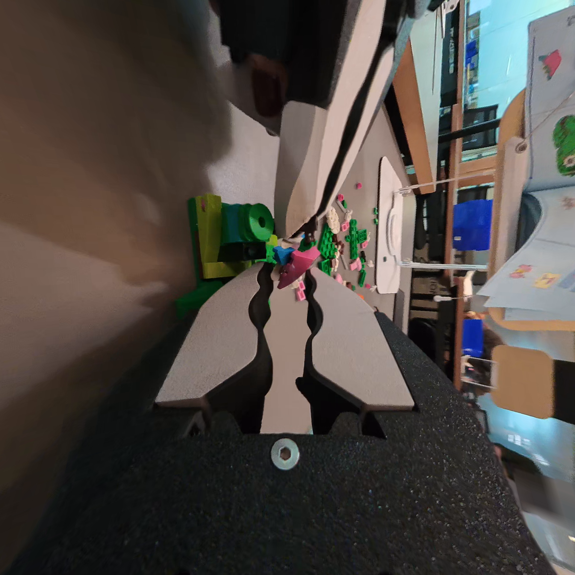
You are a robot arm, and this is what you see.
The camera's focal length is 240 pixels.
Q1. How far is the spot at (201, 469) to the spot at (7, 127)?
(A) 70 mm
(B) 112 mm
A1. (B) 112 mm

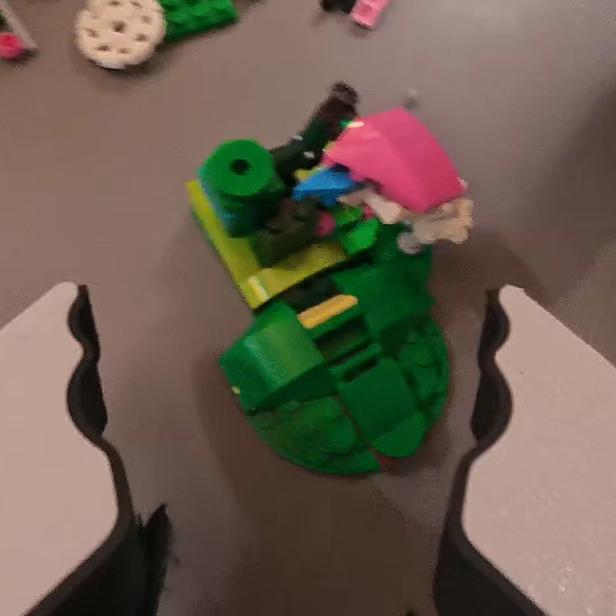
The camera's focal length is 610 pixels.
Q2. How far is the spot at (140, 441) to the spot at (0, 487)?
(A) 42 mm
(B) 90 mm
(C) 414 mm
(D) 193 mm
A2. (B) 90 mm

